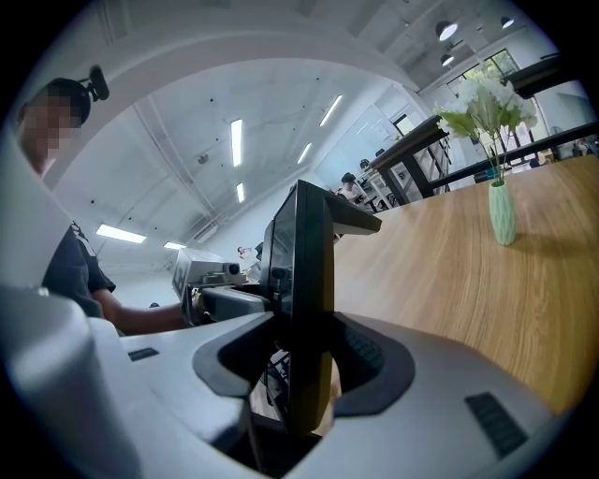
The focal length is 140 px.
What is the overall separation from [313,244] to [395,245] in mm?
452

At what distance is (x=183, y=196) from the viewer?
282.1 cm

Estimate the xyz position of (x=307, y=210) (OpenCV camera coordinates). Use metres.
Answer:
(0.004, -0.023, 0.099)

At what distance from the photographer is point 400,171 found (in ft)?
10.179

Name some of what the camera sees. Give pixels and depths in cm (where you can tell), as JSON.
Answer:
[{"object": "vase", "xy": [502, 214]}, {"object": "telephone", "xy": [304, 280], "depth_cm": 8.9}]

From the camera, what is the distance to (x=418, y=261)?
30.2 centimetres

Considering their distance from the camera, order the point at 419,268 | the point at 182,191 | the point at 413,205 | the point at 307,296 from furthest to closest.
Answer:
1. the point at 182,191
2. the point at 413,205
3. the point at 419,268
4. the point at 307,296

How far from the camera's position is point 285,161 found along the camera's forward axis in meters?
4.986

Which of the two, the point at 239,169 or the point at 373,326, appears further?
the point at 239,169

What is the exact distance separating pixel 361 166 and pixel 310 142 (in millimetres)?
2040

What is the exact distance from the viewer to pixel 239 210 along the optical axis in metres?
5.011

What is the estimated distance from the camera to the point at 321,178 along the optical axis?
5.727 meters

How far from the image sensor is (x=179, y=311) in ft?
0.509

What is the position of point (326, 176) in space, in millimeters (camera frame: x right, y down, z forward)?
(1015, -2744, 5495)

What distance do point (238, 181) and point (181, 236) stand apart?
2668 mm

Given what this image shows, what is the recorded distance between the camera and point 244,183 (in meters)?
4.458

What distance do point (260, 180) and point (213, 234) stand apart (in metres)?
2.686

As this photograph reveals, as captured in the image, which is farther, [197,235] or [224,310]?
[197,235]
